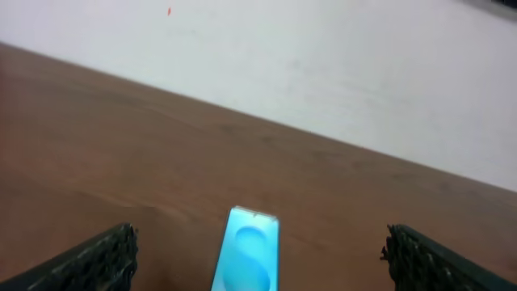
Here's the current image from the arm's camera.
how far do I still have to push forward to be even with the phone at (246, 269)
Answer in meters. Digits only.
0.125
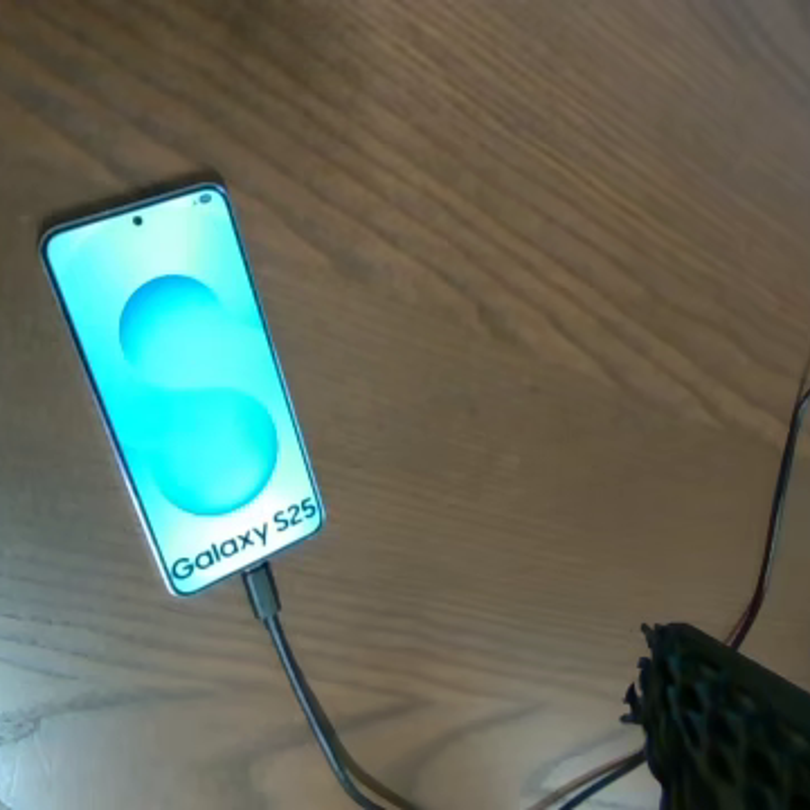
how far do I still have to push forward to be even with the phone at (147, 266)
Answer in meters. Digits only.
0.181
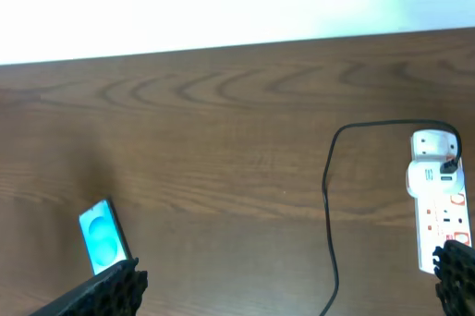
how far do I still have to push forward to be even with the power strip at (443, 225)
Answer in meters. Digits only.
0.265
